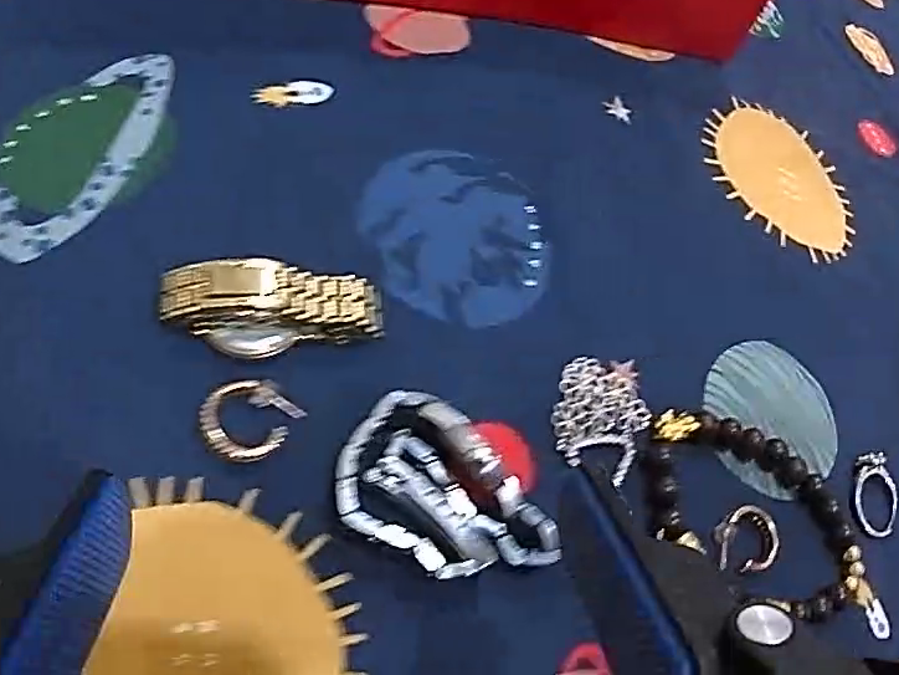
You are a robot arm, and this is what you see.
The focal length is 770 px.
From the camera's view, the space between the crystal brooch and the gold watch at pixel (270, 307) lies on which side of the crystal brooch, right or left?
Left.
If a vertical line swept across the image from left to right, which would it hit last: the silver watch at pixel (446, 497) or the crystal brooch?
The crystal brooch.
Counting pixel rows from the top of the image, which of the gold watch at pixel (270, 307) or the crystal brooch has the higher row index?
The crystal brooch.
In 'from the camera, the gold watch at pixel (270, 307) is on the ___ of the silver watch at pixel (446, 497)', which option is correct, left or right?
Left.
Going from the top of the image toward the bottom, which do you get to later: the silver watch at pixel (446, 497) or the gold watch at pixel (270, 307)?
The silver watch.
